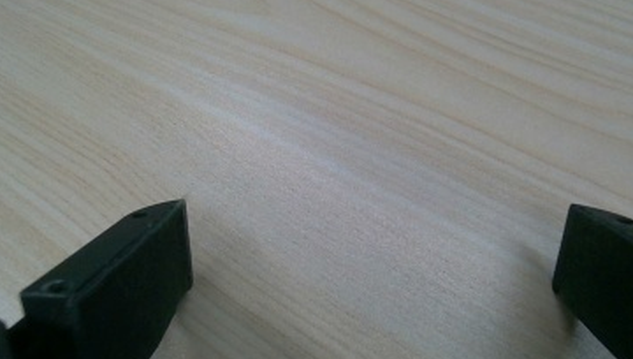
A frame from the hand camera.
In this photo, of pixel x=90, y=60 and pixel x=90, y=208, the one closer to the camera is pixel x=90, y=208.
